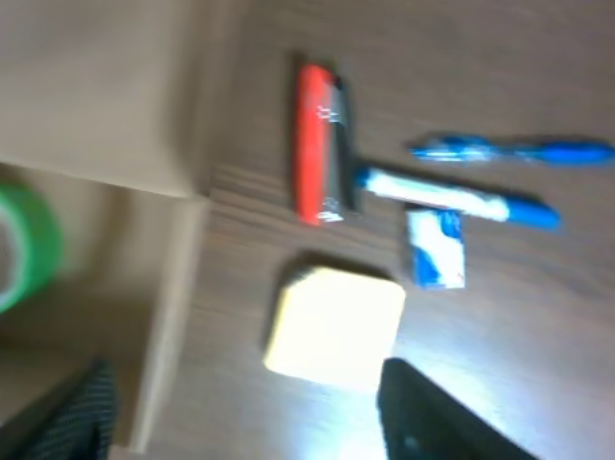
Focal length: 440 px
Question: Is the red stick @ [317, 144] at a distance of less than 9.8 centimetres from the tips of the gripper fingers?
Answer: nope

